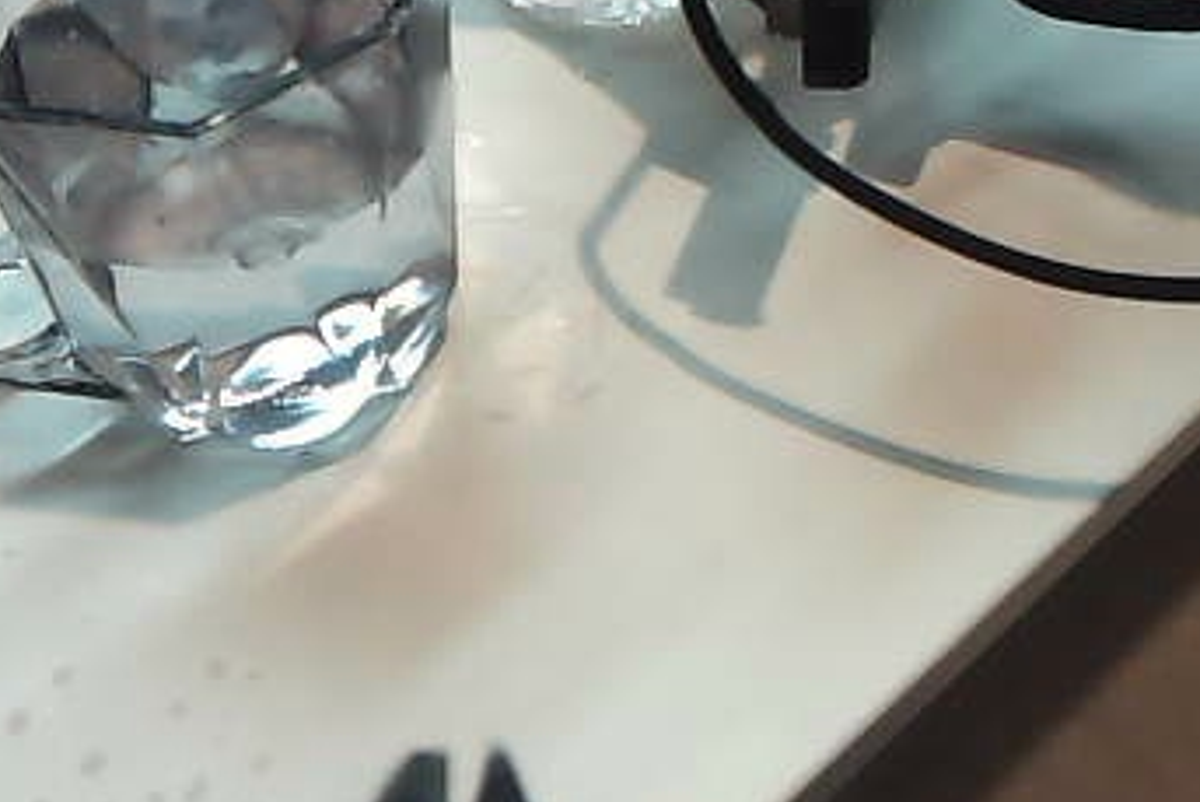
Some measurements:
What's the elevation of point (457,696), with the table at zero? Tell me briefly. Its height is 0.000 m.
